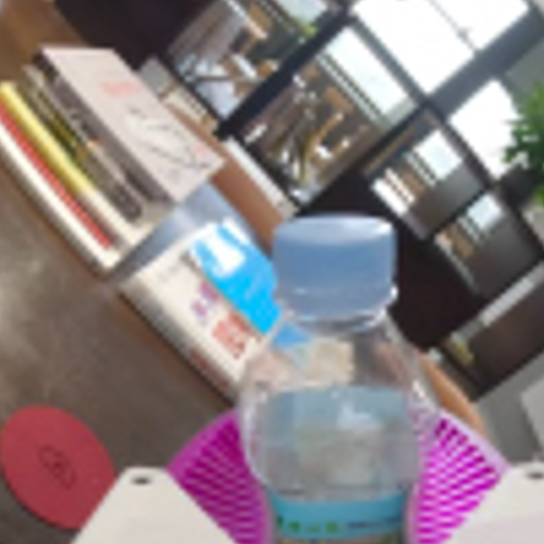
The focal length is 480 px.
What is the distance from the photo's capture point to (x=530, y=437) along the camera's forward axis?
3.305 m

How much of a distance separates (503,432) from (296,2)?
5.031 m

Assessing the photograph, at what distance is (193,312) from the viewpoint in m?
0.464

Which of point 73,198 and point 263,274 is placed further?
point 263,274

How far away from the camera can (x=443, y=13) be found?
4970mm

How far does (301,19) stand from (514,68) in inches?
110.49

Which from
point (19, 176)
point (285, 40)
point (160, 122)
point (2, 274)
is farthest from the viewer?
point (285, 40)

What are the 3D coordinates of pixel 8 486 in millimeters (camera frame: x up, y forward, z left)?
(-136, 232, 164)

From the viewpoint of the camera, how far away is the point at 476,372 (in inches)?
75.22

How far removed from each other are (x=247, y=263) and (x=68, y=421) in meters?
0.350

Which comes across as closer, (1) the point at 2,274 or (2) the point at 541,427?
(1) the point at 2,274

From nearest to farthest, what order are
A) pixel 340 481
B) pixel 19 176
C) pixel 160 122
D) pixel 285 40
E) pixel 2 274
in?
1. pixel 340 481
2. pixel 2 274
3. pixel 19 176
4. pixel 160 122
5. pixel 285 40

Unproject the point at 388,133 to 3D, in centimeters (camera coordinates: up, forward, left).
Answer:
(44.8, 146.7, -37.7)

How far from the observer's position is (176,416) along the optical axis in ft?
1.297

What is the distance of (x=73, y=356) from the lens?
0.348 metres

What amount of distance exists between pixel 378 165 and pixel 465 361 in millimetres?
947

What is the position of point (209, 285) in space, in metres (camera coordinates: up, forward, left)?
(-0.016, 0.515, 0.068)

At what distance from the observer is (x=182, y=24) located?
1415 millimetres

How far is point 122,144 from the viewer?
1.500 ft

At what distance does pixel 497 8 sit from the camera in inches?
189.50

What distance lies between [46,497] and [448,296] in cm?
164.1

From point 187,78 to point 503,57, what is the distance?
205.54 inches

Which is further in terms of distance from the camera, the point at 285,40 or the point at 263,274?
the point at 285,40
